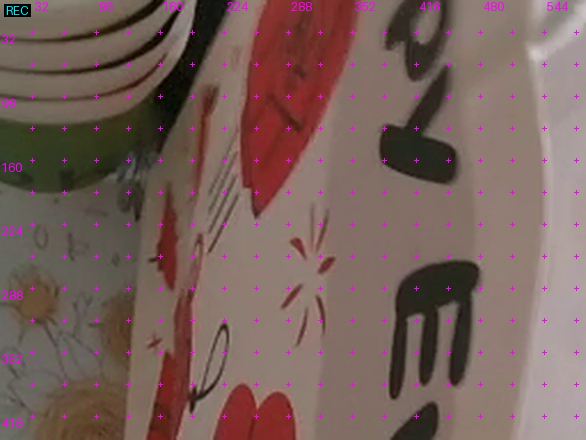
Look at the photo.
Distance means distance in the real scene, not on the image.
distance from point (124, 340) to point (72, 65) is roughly 136 millimeters
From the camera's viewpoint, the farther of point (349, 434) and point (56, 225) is point (56, 225).
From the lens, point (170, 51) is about 242 millimeters away.
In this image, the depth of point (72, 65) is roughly 220 millimeters.
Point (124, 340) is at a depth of 330 millimeters.
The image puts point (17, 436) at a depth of 312 millimeters.
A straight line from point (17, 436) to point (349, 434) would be 243 millimeters long.
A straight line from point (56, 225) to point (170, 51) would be 119 millimeters long.
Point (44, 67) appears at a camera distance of 219 millimeters.
